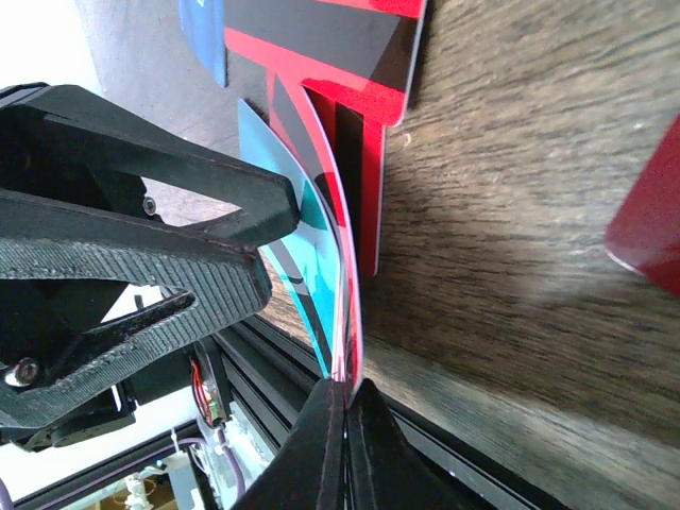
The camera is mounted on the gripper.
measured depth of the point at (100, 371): 10.1 centimeters
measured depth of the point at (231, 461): 39.4 centimeters
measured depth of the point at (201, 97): 17.9 centimeters
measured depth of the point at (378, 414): 7.3 centimeters
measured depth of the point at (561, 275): 5.8 centimeters
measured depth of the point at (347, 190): 9.6 centimeters
